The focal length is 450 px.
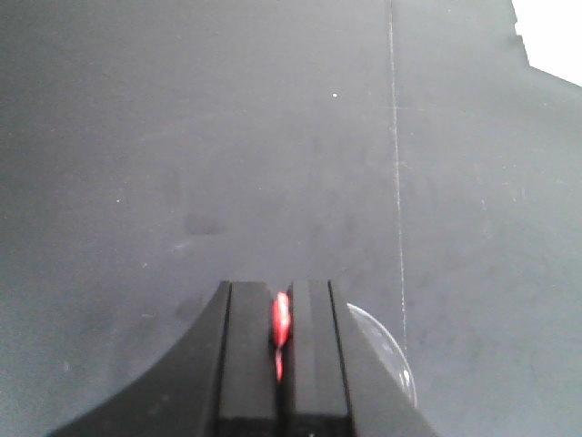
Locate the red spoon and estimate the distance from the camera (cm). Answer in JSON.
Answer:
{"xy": [281, 323], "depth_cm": 9.6}

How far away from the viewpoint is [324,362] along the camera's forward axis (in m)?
0.08

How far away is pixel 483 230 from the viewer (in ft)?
1.01

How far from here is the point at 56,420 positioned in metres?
0.18

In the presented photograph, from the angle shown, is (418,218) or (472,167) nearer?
(418,218)

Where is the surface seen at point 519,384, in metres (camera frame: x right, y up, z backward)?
(0.135, -0.105, -0.256)

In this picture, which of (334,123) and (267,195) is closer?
(267,195)

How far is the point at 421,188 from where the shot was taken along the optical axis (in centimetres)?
30.8

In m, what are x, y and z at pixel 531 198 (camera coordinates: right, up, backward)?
(0.188, 0.000, -0.340)

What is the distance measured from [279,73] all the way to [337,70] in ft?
0.17

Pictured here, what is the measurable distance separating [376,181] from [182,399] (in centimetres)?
24.7

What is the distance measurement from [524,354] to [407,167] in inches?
5.31

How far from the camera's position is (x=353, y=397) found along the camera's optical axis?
0.07 m

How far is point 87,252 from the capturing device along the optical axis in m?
0.21

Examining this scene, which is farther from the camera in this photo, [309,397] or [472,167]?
[472,167]

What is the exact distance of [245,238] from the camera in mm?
245

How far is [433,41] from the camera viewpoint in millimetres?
404

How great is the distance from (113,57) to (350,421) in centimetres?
26.6
